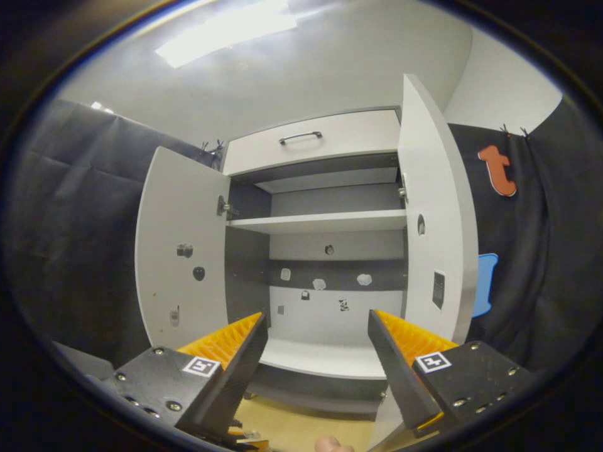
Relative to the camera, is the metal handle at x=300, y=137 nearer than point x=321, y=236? yes
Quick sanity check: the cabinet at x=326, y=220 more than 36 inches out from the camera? no
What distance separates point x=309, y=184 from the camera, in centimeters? 65.3 centimeters
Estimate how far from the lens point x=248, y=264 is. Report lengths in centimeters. 63.0 centimeters
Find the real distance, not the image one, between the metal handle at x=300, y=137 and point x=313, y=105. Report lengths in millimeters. 1392 millimeters
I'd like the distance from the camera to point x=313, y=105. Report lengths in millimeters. 1488 millimeters
